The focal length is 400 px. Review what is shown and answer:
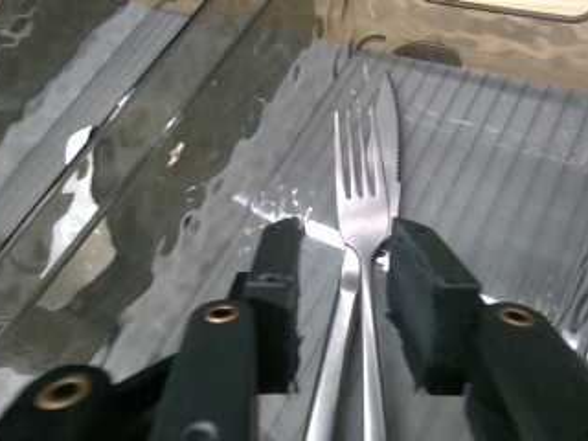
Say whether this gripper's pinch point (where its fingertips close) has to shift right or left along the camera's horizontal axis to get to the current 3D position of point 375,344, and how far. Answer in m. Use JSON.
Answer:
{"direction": "right", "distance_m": 0.023}

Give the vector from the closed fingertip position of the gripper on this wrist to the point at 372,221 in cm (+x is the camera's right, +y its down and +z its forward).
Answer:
(2.5, -0.6, 7.4)

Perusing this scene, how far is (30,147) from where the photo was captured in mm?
285

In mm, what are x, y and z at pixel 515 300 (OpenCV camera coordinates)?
(92, 33, 162)

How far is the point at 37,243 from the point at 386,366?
14.4cm

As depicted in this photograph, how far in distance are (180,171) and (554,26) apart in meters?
0.183

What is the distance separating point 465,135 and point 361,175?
0.057 meters

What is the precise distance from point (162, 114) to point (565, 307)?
0.187 meters

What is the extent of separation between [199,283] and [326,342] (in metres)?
0.071

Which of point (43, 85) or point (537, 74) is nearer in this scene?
point (537, 74)

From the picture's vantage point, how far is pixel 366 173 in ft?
0.660

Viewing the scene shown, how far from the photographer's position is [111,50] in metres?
0.311

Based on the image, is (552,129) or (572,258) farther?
(552,129)

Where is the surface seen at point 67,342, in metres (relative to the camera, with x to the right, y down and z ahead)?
(-0.083, 0.045, 0.147)

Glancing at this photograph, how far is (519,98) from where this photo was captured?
7.94 inches

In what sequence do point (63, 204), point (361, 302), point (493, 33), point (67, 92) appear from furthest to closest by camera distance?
1. point (67, 92)
2. point (493, 33)
3. point (361, 302)
4. point (63, 204)

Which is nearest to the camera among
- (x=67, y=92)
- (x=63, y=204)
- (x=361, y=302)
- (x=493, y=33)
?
(x=63, y=204)

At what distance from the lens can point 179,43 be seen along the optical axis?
172 mm

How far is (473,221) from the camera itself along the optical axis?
0.181 meters

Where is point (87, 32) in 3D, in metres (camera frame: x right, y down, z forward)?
(-0.165, -0.150, 0.321)

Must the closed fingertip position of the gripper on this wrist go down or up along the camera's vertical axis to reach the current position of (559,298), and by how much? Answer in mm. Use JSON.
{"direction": "down", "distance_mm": 25}

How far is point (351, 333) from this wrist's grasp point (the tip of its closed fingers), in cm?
7.3

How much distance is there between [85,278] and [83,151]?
1.91 inches

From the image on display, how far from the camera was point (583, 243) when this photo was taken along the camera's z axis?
0.541ft

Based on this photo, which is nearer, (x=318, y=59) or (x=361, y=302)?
(x=361, y=302)

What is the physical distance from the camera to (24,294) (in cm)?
15.4

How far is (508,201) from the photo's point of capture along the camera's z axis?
0.180 metres
